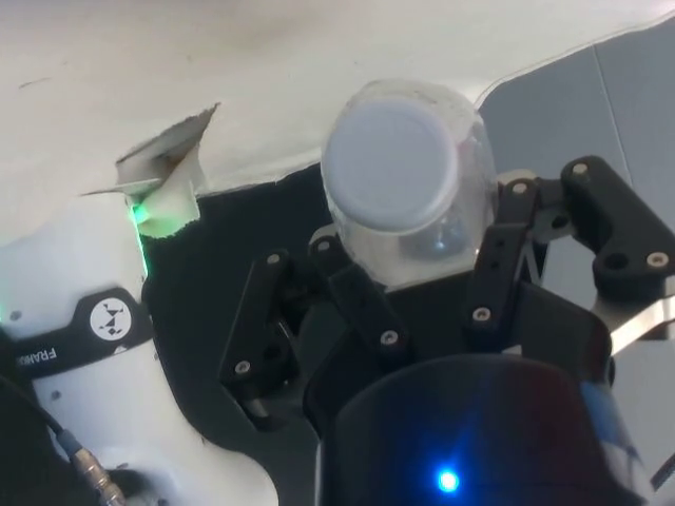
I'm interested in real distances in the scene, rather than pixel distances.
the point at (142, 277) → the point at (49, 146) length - 224 mm.
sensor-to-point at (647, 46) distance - 1160 mm.
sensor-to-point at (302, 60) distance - 407 mm.
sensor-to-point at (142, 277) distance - 631 mm.
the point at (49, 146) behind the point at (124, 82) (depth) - 78 mm.
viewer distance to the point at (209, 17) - 293 mm.
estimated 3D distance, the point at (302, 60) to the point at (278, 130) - 214 mm.
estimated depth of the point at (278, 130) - 618 mm.
